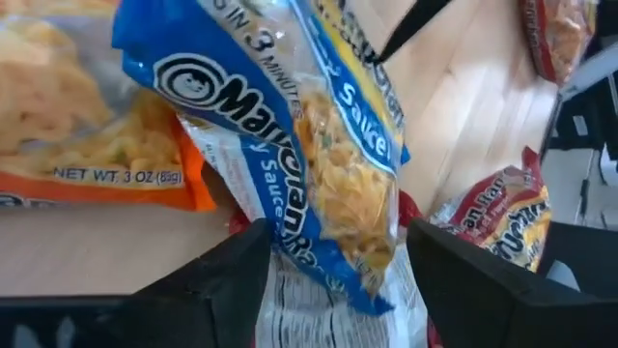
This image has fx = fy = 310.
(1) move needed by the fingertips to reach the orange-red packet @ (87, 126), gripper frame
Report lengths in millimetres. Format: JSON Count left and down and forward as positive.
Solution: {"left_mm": 69, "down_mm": -40, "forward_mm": -16}
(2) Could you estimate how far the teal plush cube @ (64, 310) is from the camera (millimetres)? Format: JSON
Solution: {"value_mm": null}
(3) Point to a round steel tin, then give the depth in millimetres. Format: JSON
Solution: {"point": null, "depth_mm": null}
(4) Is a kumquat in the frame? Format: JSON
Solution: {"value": false}
